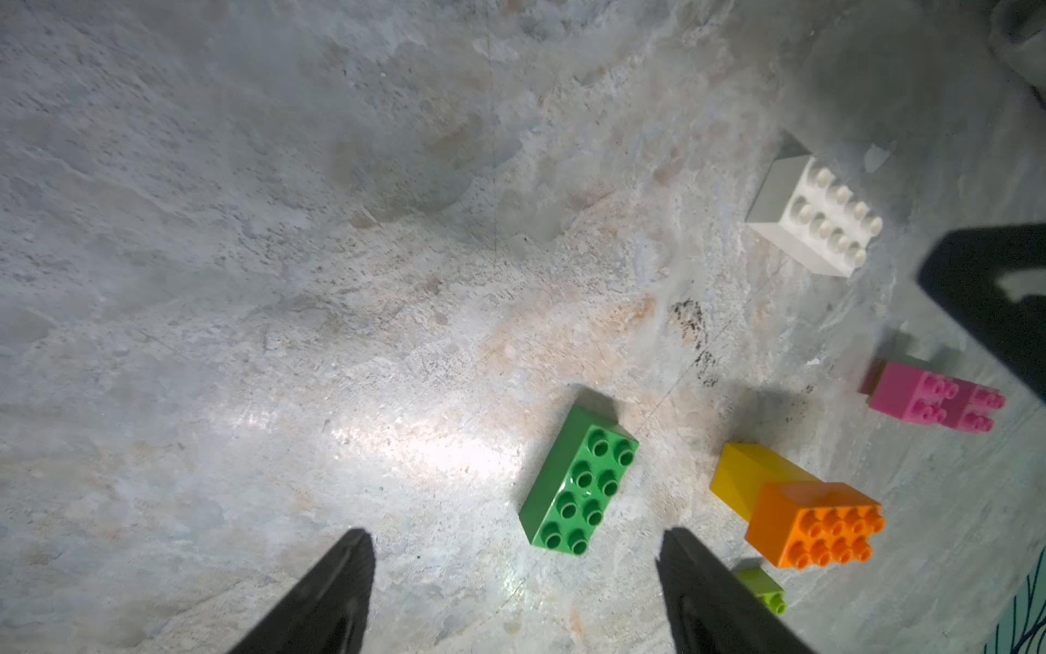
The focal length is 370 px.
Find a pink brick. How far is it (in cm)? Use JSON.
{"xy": [910, 393], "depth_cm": 22.8}
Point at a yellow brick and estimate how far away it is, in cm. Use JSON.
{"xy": [753, 466], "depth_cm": 21.3}
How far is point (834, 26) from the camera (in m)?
0.177
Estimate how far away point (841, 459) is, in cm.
27.0
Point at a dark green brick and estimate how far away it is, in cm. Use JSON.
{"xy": [594, 450], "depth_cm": 17.0}
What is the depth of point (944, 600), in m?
0.389
